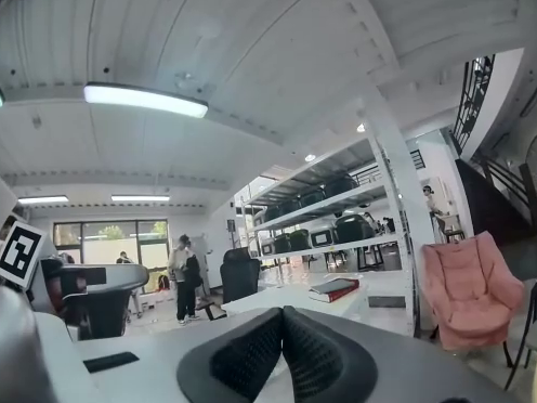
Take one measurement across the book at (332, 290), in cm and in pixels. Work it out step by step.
Real size ≈ 30.4 cm
Edges: (310, 298), (359, 282)
Size in the image = √((359 − 310)² + (298 − 282)²) = 52 px
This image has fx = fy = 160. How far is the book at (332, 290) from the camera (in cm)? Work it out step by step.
Distance from the camera = focal length × real size ÷ size in the image = 160 × 30.4 ÷ 52 = 93.5 cm
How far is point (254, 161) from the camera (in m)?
3.354
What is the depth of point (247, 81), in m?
1.548
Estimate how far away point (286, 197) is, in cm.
271.5
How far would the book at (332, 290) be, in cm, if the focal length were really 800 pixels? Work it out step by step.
Distance from the camera = focal length × real size ÷ size in the image = 800 × 30.4 ÷ 52 = 467.7 cm
